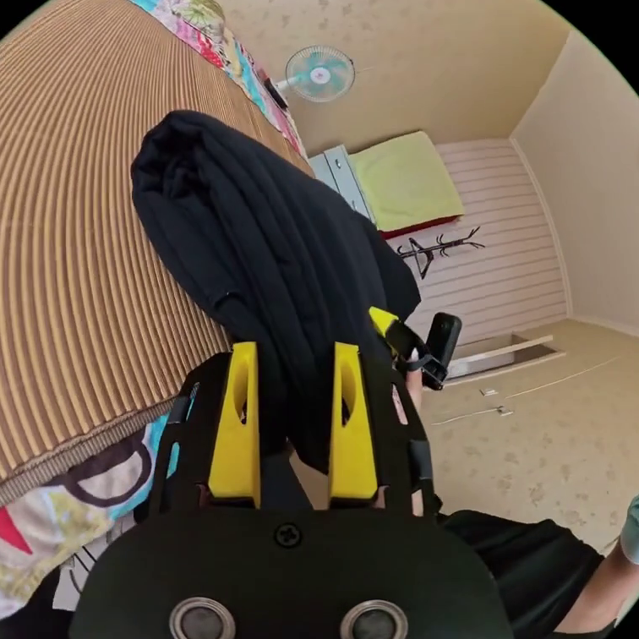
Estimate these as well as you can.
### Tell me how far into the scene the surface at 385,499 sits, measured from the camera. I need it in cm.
Somewhere near 5.5 cm.

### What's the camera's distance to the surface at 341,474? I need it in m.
The camera is 0.061 m from the surface at 341,474.

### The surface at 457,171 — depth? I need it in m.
Approximately 2.153 m.

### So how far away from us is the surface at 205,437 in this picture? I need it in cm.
6.7 cm or so.

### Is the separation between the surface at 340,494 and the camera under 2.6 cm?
Nope.

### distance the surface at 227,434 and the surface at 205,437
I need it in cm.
0.8 cm or so.

